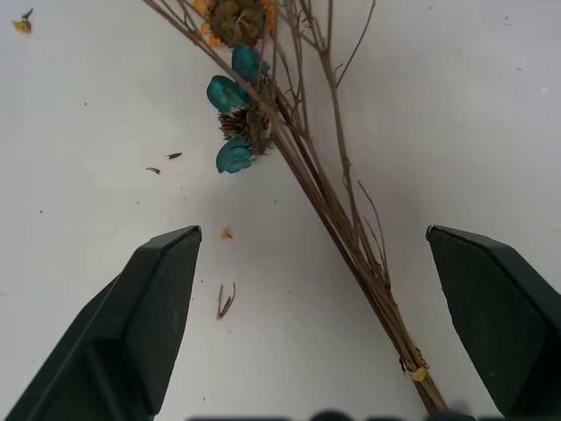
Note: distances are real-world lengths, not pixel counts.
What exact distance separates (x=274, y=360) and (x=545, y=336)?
0.309ft

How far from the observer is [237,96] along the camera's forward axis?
14.2 centimetres

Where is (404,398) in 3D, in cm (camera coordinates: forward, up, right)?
(12.7, -6.9, 4.6)

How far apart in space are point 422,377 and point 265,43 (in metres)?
0.151

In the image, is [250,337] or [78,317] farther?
[250,337]

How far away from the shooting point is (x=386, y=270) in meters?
0.135

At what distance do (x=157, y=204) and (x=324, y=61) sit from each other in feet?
0.313

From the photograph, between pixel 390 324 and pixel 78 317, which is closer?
pixel 78 317

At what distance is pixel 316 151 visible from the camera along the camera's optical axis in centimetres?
14.5

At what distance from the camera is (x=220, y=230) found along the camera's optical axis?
14.3 cm

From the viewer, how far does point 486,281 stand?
77 mm

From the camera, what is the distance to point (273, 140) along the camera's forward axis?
0.147 metres

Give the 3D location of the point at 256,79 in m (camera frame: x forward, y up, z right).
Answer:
(0.145, 0.057, -0.010)

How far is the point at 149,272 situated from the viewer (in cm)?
7.2

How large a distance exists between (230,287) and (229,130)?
66mm

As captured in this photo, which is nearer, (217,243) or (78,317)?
(78,317)

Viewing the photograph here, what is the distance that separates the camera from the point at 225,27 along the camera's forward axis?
0.151 m

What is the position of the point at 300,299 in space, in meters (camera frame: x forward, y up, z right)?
(0.136, -0.034, 0.008)

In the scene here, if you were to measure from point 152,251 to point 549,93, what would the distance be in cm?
17.7

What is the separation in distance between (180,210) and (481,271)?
113 mm

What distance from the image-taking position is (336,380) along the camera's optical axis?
130mm
